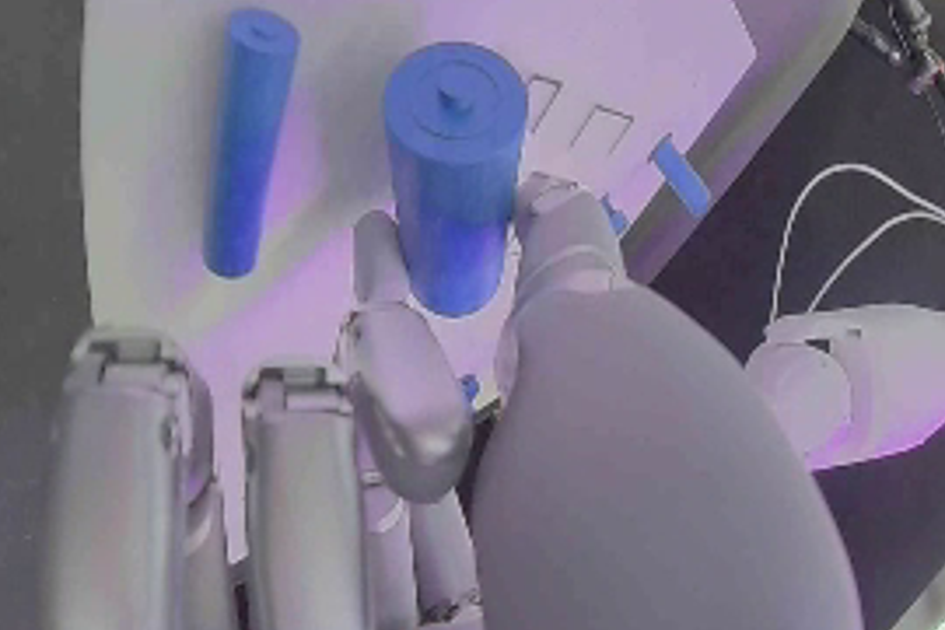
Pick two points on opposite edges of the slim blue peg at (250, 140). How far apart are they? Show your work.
Real span ≈ 5.0 cm
Edge pixels: (236, 279), (264, 11)
Apparent span = √((264 - 236)² + (279 - 11)²) = 269 px
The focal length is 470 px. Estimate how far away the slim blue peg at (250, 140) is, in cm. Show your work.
Depth = focal length · real span / apparent span = 470 · 5.0 / 269 = 8.7 cm
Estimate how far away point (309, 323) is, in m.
0.16
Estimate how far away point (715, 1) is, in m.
0.21
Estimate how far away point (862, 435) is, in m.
0.34
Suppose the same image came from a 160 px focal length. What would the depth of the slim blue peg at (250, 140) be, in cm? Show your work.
Depth = focal length · real span / apparent span = 160 · 5.0 / 269 = 3.0 cm
